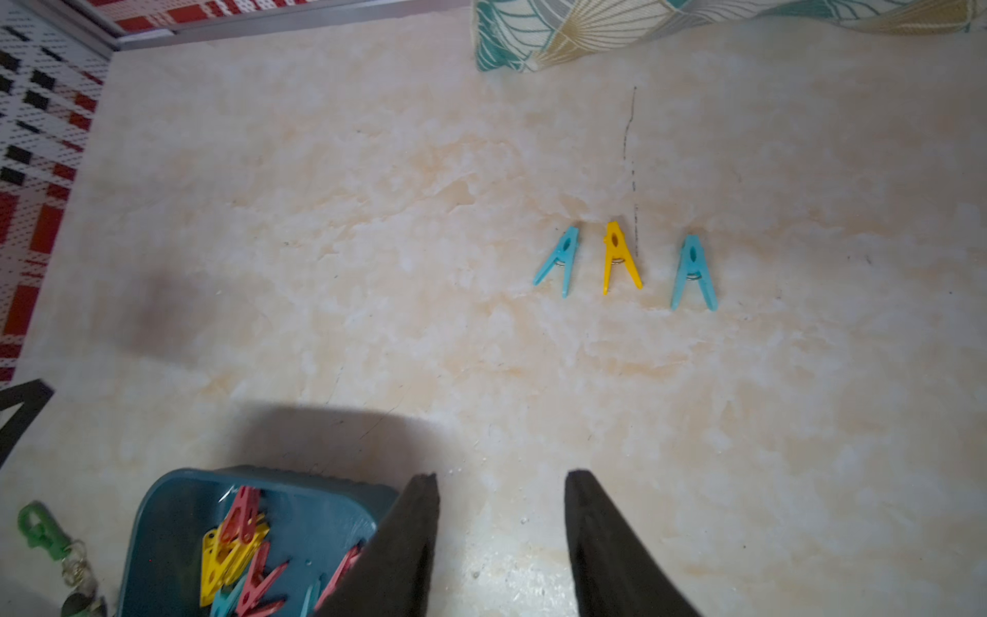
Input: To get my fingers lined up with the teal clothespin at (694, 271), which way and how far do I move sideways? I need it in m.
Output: Right: 0.148 meters.
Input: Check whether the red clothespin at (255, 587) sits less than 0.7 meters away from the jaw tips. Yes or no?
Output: Yes.
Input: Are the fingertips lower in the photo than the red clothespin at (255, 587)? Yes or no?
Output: No.
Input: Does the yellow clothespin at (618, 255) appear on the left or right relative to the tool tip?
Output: Right.
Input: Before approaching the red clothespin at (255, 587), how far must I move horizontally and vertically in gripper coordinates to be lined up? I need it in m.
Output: Left: 0.217 meters, down: 0.262 meters.
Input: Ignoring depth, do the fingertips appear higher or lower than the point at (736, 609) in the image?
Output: Higher.
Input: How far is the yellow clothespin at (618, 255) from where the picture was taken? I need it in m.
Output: 0.277 meters.
